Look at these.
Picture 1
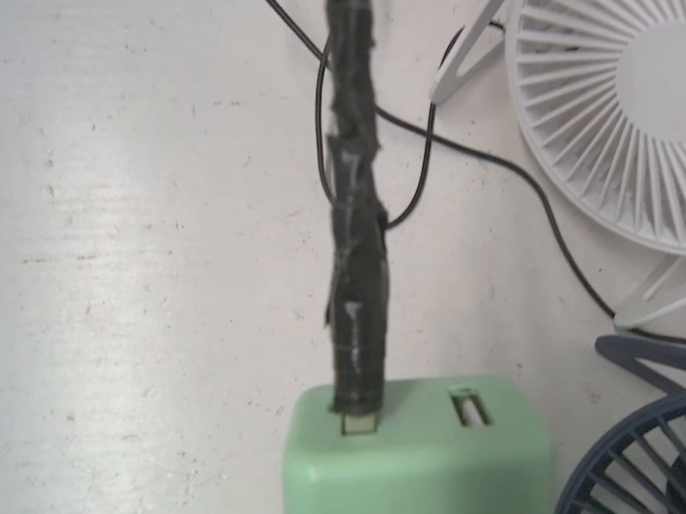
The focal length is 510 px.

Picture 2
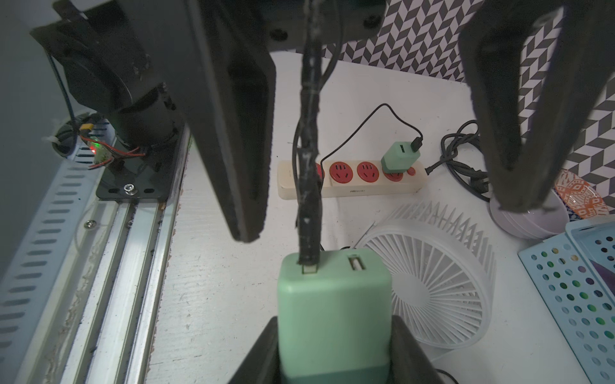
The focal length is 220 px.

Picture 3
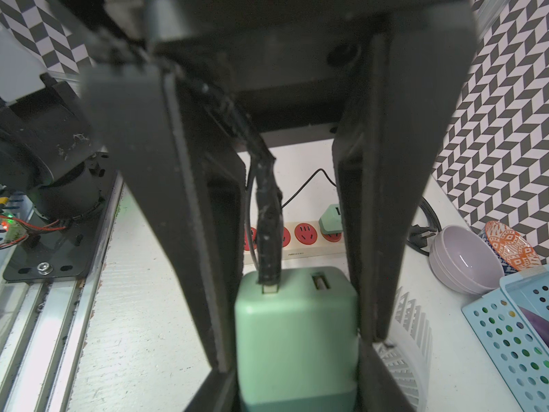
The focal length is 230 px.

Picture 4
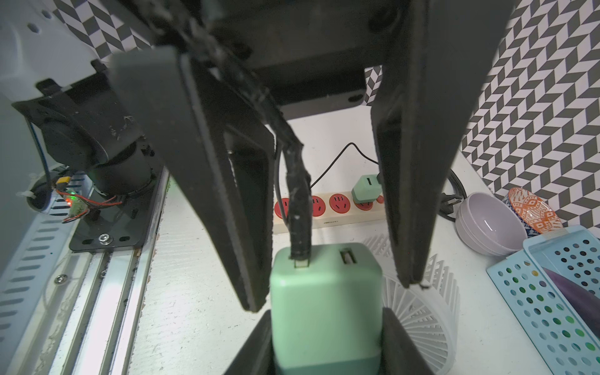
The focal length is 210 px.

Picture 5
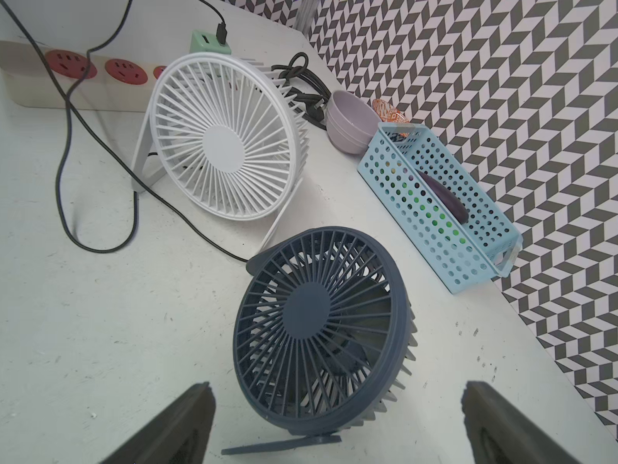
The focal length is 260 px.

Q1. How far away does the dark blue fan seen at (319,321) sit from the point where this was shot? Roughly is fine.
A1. Its depth is about 16 cm.

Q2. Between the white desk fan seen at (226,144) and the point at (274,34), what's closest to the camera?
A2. The white desk fan seen at (226,144) is in front.

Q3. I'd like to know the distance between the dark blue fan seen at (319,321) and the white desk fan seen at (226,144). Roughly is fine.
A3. Estimated: 16 cm.

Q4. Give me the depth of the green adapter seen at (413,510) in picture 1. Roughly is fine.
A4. 7 cm, roughly.

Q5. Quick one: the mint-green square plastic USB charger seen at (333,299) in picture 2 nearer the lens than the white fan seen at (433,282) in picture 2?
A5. Yes

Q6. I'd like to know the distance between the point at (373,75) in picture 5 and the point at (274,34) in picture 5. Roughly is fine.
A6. ~28 cm

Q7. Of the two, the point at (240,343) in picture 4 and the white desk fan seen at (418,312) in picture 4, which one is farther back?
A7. the point at (240,343) in picture 4

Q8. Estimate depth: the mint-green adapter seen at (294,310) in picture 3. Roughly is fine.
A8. Looks like 7 cm.

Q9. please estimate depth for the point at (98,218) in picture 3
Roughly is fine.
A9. 31 cm.

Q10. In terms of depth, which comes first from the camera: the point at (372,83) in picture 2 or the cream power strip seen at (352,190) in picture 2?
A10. The cream power strip seen at (352,190) in picture 2 is nearer.

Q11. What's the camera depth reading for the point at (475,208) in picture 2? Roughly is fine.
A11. It's 40 cm away.

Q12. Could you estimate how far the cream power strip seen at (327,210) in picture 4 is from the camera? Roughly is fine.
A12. The cream power strip seen at (327,210) in picture 4 sits about 34 cm away.

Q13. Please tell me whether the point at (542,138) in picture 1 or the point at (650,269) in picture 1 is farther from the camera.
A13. The point at (650,269) in picture 1 lies farther out.

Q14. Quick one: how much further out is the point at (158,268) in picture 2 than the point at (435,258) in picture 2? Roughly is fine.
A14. by 6 cm

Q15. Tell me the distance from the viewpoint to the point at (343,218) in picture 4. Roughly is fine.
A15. Depth: 35 cm.

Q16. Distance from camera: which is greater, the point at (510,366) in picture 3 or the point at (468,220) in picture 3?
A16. the point at (468,220) in picture 3

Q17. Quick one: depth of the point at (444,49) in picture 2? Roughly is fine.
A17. 60 cm, roughly.

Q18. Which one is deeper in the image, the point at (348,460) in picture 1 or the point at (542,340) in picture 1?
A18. The point at (542,340) in picture 1, it's more distant.

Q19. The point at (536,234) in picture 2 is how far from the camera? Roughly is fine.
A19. About 33 cm from the camera.

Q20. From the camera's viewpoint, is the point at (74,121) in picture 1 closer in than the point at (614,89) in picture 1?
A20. No

